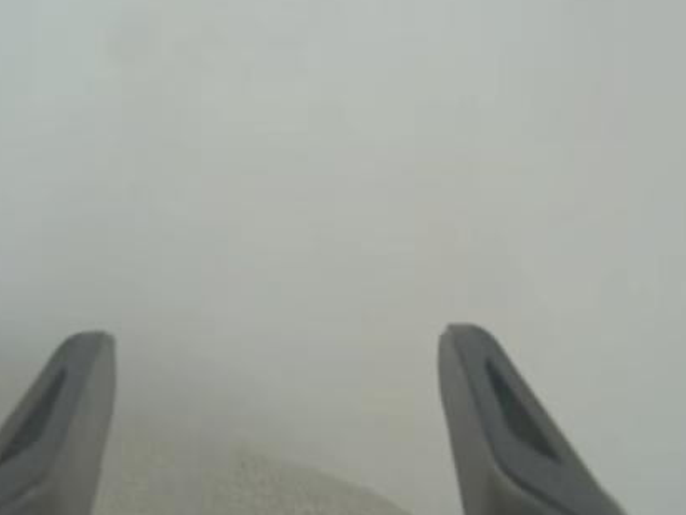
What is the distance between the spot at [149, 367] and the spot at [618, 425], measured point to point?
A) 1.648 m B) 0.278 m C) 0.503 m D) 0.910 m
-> B) 0.278 m
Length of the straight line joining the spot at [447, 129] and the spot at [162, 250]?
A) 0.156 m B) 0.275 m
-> A) 0.156 m
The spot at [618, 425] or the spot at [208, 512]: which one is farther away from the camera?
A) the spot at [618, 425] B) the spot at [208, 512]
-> A) the spot at [618, 425]
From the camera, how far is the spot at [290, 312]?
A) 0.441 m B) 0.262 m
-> A) 0.441 m
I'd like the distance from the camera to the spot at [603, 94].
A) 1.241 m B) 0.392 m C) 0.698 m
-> B) 0.392 m
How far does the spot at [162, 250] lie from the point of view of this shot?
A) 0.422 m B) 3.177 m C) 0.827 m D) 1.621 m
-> A) 0.422 m
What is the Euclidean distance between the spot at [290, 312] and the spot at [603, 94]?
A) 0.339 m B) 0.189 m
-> B) 0.189 m
